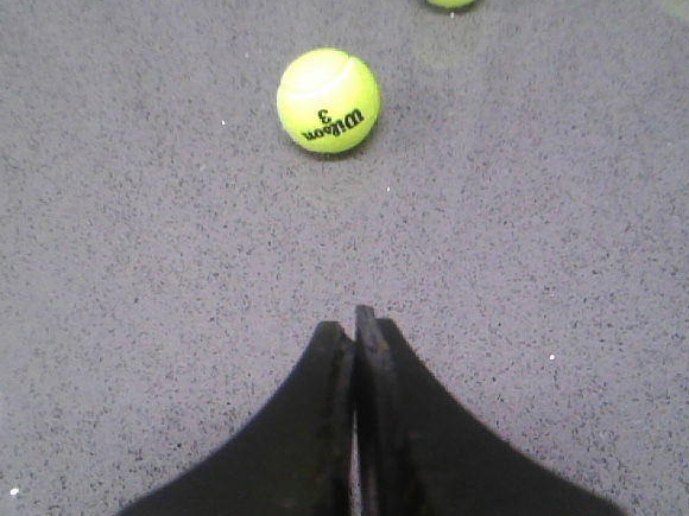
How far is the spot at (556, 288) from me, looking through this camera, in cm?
Somewhere near 33.8 centimetres.
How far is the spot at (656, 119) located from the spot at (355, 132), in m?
0.213 metres or so.
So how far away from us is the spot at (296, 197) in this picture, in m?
0.378 metres.
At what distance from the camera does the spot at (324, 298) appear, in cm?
Approximately 34.0 centimetres.
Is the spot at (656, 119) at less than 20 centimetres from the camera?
Nope.
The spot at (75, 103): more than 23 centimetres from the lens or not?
Yep.
